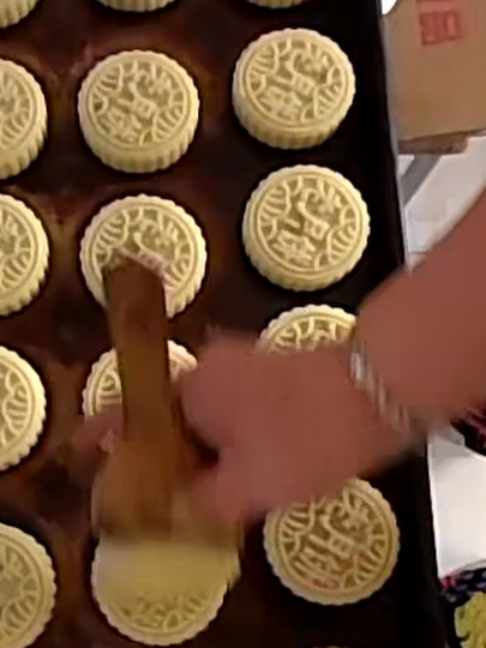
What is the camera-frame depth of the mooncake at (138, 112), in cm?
57.6
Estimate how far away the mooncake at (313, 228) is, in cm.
55.2
